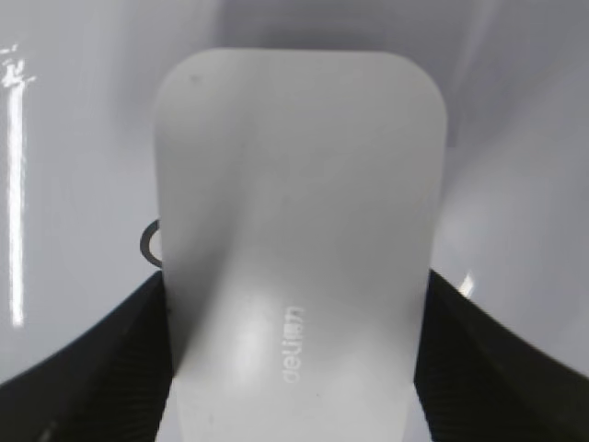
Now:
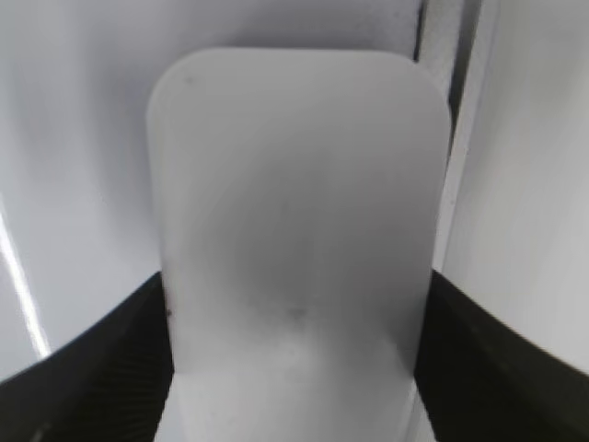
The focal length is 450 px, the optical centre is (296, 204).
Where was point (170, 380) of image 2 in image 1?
on the gripper
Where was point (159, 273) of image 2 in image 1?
on the gripper
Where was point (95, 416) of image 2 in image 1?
on the gripper
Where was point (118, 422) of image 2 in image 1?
on the gripper
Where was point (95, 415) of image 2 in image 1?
on the gripper
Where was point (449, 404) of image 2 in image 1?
on the gripper
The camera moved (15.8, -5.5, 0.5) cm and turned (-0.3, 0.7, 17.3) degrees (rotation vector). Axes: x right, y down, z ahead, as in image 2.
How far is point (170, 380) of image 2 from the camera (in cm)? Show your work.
Match in image 1: it moves with the camera, so can't triangulate
Estimated depth ≈ 10.9 cm
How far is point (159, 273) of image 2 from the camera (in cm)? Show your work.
Match in image 1: it moves with the camera, so can't triangulate
Estimated depth ≈ 11.1 cm
